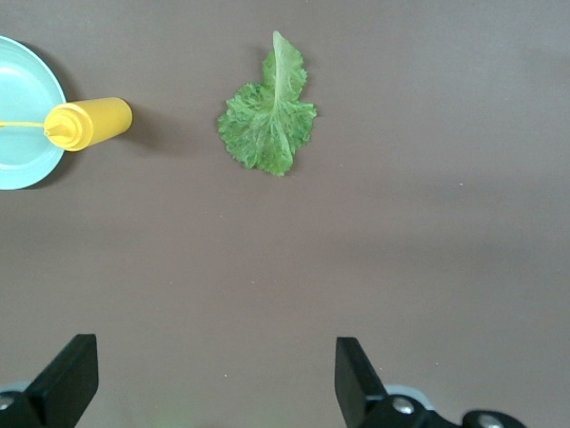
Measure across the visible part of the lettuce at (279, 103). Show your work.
Actual size ≈ 14.4 cm
Opposite edges: (239, 162), (304, 69)
Size in pixels = √((304 − 239)² + (162 − 69)²) = 113 px
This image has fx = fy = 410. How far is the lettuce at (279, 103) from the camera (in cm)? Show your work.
Distance from the camera = focal length × actual size ÷ size in pixels = 410 × 14.4 ÷ 113 = 52.2 cm
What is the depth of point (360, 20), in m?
0.492
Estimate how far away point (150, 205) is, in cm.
57.2
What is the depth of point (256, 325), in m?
0.617
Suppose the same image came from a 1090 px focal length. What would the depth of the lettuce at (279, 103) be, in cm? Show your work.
Distance from the camera = focal length × actual size ÷ size in pixels = 1090 × 14.4 ÷ 113 = 138.9 cm
